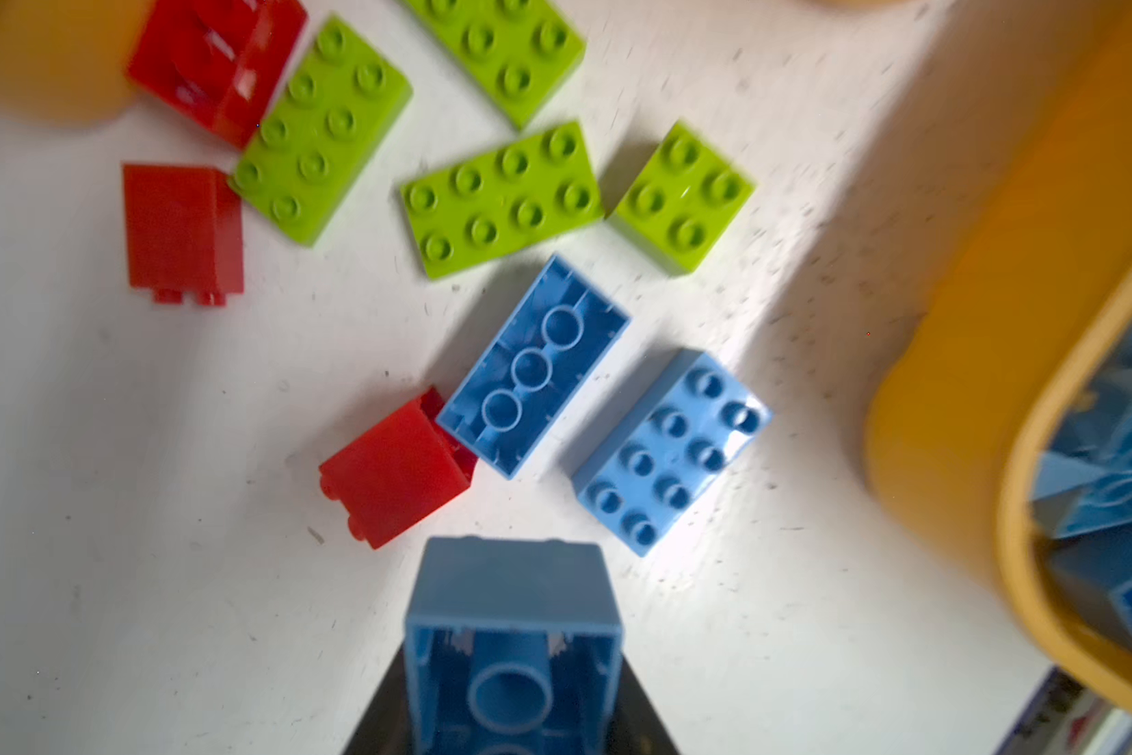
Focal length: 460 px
the green brick at column 328, row 122 tip-to-tip length: 61 mm
nearer the camera, the small blue brick at column 511, row 622 or the green brick at column 328, row 122: the small blue brick
